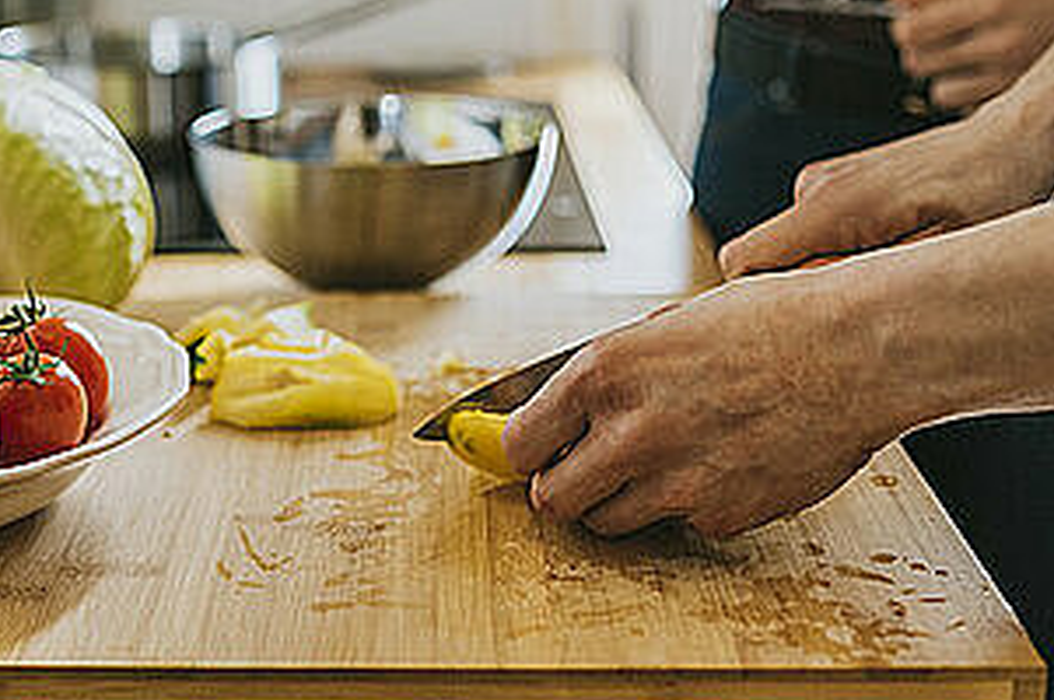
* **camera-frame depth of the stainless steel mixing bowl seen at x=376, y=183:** 1.87 metres.
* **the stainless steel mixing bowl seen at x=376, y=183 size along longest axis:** 0.20 metres.
